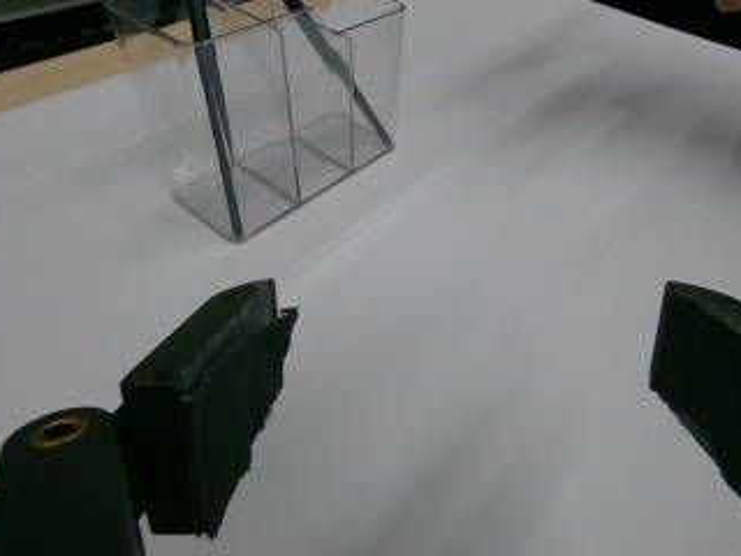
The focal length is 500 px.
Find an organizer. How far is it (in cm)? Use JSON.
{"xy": [265, 77], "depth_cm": 21.2}
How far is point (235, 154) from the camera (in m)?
0.223
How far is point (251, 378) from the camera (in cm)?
8.3
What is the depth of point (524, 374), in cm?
21.9
